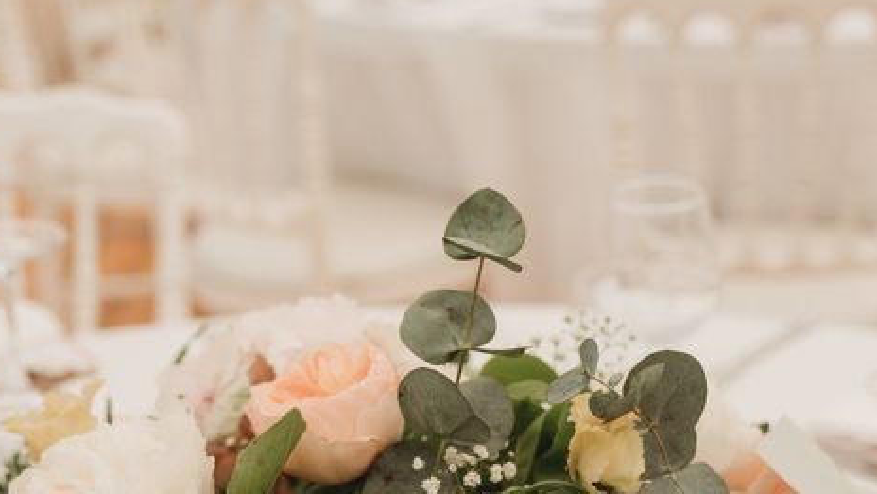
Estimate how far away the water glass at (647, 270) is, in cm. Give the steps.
Opposite edges: (655, 173), (655, 346)
Physical span ≈ 14.1 cm
Span in pixels = 346 - 173 = 173 px
Focal length ≈ 1640 px
Distance = focal length × physical span / span in pixels = 1640 × 14.1 / 173 = 133.7 cm
